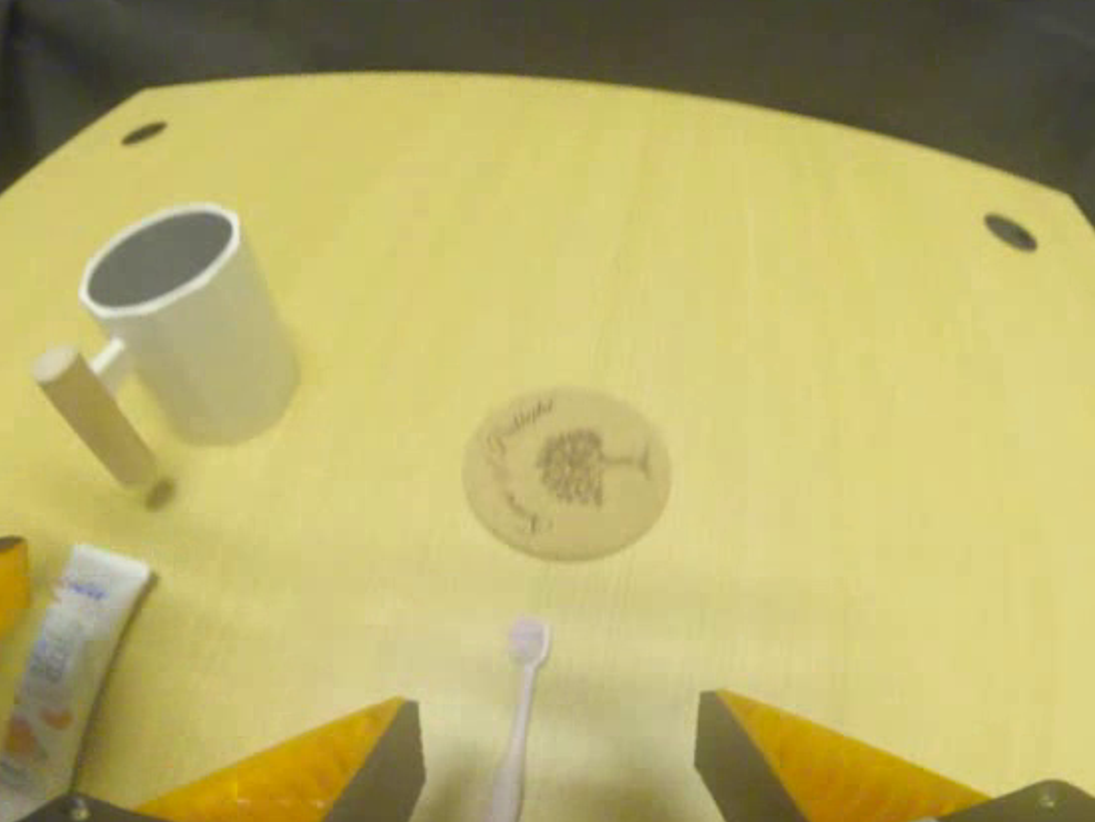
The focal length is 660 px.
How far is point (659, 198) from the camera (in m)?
0.45
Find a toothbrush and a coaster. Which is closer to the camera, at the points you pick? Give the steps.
Toothbrush: at (525, 643), depth ≈ 25.1 cm
Coaster: at (569, 463), depth ≈ 30.8 cm
Depths: 25.1 < 30.8
Closer: toothbrush
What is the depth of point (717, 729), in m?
0.15
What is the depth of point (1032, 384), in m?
0.32
